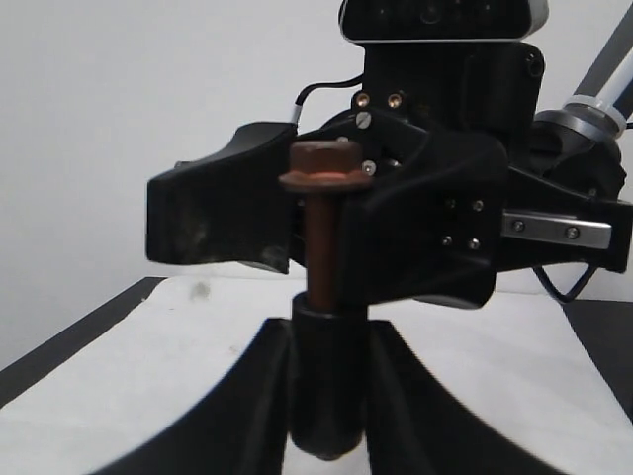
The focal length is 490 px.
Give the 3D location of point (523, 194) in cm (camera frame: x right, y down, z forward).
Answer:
(6.4, -0.7, 15.3)

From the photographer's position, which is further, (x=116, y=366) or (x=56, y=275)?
(x=56, y=275)

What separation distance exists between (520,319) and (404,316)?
143mm

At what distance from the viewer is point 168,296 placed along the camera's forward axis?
730mm

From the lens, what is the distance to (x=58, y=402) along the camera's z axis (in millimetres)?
486

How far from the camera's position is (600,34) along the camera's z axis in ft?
1.919

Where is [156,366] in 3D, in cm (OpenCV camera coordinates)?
(-17.7, 16.6, 54.2)

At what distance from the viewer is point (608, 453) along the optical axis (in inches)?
15.25

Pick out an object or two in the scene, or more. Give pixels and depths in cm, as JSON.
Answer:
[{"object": "black sleeve", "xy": [327, 395], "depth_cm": 10.4}, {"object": "rusty brown bolt", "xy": [319, 237], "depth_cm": 9.8}]

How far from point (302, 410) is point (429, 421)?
0.131 ft

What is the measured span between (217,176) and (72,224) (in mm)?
751

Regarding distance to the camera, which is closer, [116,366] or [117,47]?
[116,366]

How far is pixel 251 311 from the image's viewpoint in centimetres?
66.9

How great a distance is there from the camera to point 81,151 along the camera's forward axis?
747mm

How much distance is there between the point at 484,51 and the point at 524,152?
41mm

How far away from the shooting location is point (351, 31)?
0.192 meters

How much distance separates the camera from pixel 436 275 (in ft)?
0.430
